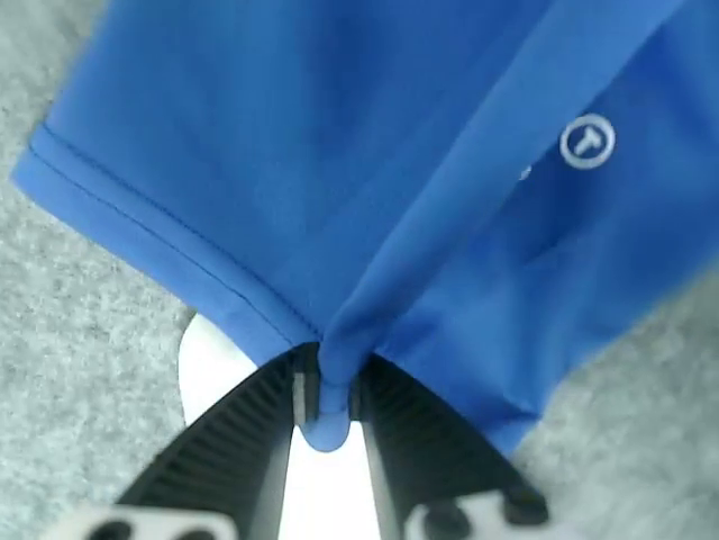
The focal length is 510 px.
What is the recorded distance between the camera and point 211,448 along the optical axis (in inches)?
3.58

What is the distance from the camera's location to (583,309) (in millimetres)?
139

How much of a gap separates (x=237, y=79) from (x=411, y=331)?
0.079 meters

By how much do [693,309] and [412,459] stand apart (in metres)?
0.121

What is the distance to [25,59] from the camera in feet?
0.442

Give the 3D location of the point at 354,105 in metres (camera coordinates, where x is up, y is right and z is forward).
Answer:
(0.041, -0.001, 0.125)

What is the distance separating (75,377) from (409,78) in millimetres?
143

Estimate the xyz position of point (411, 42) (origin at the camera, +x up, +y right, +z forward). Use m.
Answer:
(0.054, 0.012, 0.120)

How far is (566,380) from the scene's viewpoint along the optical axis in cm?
17.0

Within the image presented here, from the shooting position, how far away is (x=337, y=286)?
14.0 centimetres

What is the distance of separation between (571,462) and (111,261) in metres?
0.171

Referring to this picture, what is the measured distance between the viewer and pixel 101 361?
0.169m

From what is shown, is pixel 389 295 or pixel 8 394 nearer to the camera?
pixel 389 295

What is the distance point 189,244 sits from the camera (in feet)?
0.454

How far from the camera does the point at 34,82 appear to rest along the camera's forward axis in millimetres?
137

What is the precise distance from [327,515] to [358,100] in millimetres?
146

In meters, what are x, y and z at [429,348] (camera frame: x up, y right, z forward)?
(-0.021, 0.020, 0.143)

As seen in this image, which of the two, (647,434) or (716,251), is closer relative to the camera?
(716,251)

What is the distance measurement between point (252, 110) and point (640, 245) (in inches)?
4.16

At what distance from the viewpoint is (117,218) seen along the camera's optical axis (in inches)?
5.31

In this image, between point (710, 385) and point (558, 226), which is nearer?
point (558, 226)
